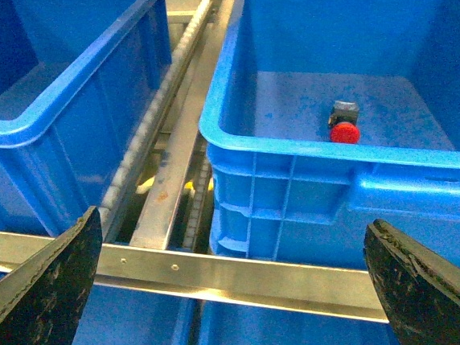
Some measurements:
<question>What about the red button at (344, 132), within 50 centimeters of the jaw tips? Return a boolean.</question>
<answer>true</answer>
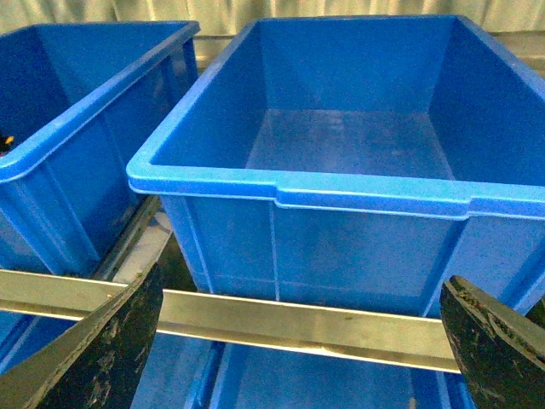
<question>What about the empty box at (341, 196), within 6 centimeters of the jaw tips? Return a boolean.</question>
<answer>false</answer>
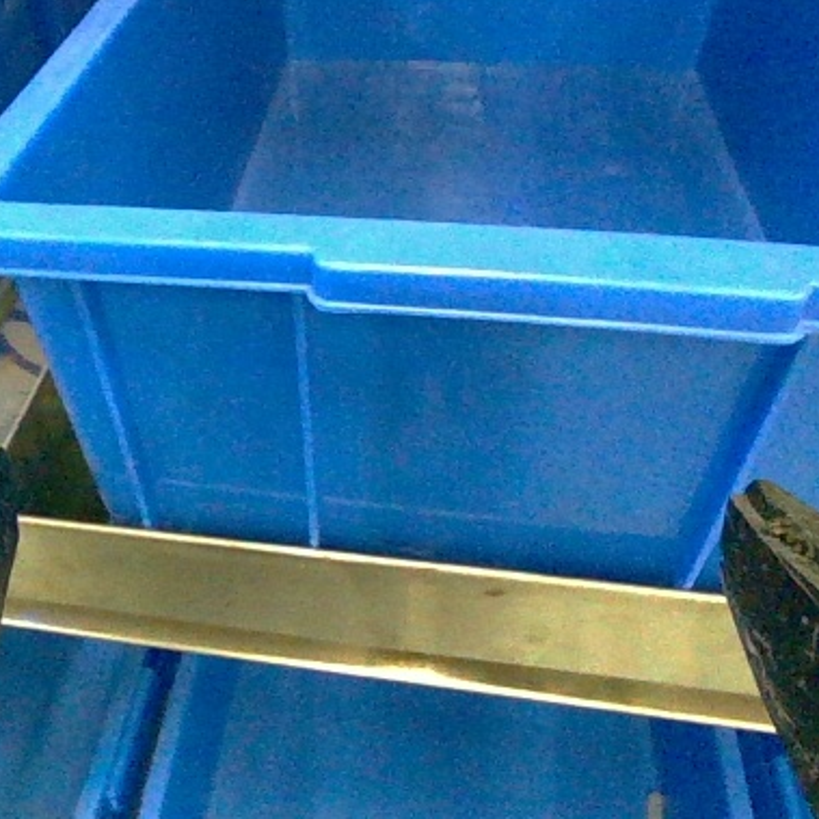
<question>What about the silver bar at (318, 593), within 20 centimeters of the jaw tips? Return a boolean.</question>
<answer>false</answer>
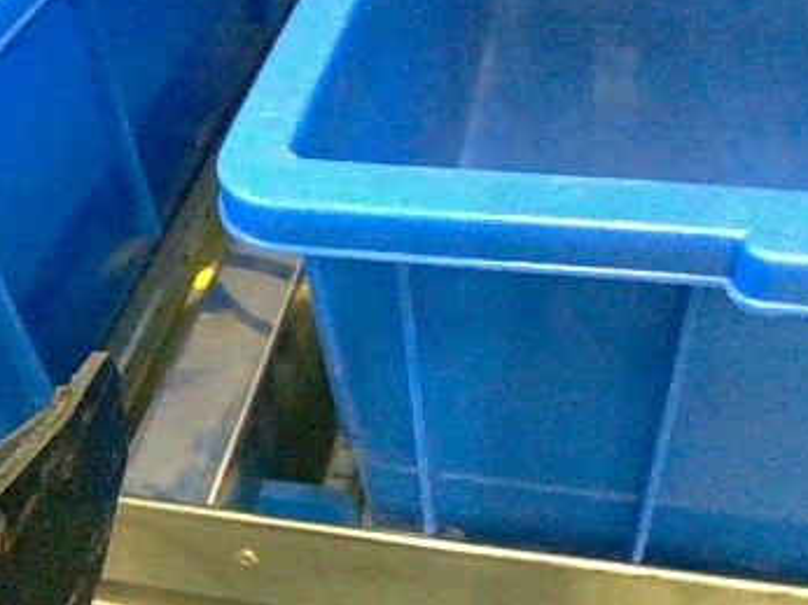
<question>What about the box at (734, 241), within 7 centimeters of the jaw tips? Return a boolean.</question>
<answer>false</answer>
